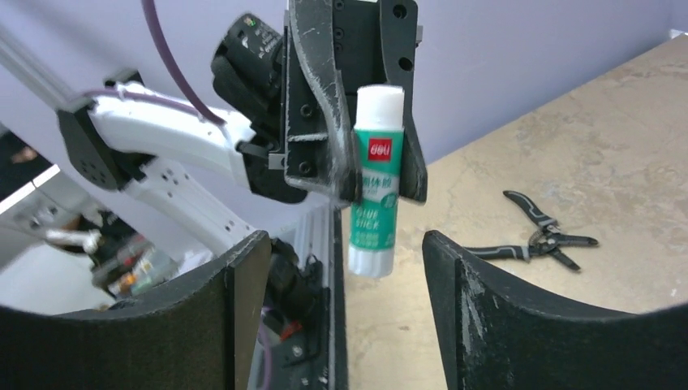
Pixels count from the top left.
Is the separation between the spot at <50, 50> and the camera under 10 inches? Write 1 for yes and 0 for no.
0
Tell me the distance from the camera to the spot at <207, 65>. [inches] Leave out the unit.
25.7
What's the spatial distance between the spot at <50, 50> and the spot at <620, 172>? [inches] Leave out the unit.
37.7
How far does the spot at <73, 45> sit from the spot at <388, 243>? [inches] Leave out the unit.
30.5
